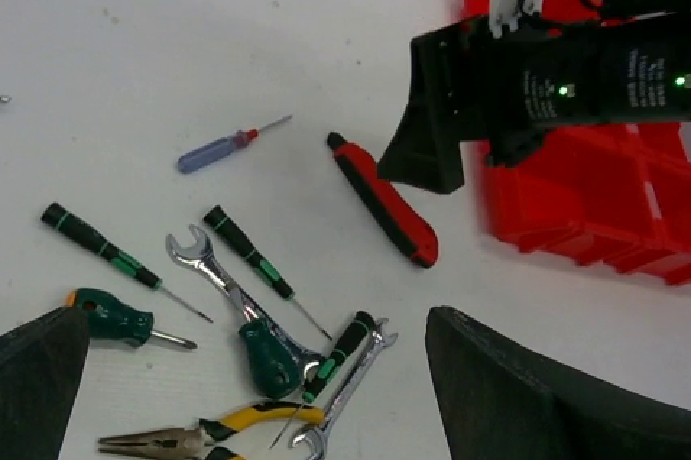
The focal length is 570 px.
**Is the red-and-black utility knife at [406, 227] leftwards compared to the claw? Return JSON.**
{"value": false}

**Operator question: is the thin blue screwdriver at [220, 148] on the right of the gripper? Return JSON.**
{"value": false}

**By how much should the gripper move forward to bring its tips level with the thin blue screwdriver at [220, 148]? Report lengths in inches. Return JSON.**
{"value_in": 11.8}

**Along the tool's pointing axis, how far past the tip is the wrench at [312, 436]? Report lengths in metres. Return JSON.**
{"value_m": 0.086}

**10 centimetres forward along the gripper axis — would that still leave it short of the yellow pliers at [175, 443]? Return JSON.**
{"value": false}

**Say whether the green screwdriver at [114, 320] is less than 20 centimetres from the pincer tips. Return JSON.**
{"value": false}

